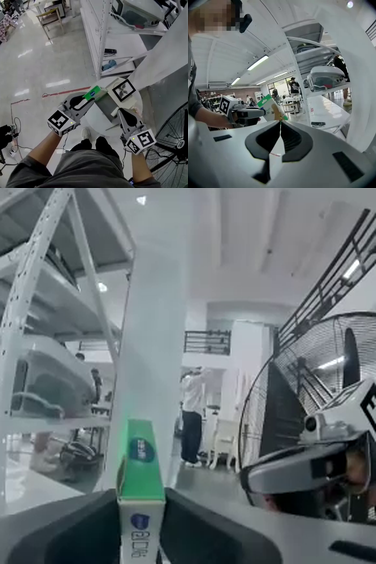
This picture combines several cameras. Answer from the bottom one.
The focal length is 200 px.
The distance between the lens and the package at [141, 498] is 8.4 centimetres.
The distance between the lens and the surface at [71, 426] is 52.0 centimetres.
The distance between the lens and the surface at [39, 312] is 66.3 centimetres.
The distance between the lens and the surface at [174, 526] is 8.4 centimetres.
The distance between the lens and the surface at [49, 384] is 45.5 centimetres.
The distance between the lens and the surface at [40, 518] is 5.1 centimetres.
